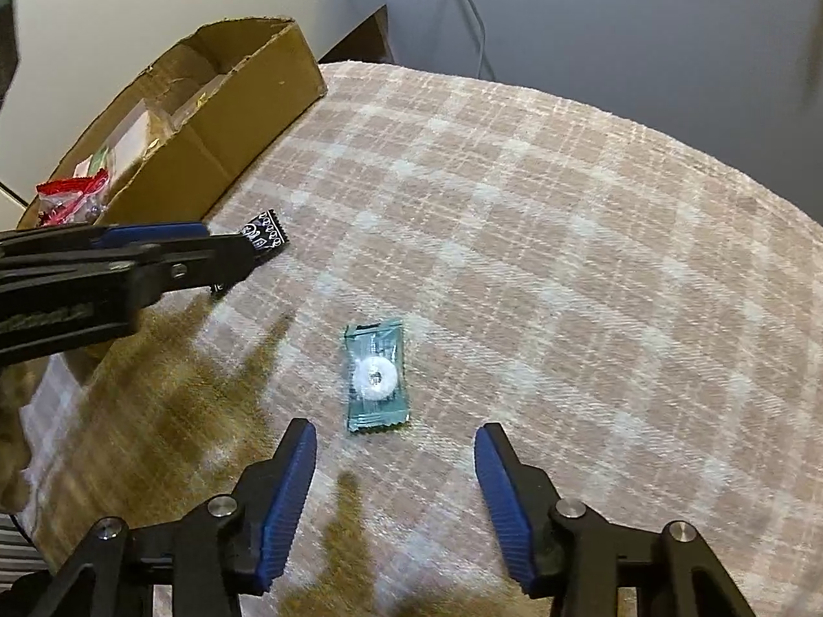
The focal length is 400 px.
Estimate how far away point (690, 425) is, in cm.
12.3
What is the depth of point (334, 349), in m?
0.17
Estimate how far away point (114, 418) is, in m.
0.19
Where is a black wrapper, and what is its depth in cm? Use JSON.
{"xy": [264, 235], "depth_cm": 20.0}
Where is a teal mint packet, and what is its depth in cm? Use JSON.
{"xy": [376, 376], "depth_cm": 15.9}
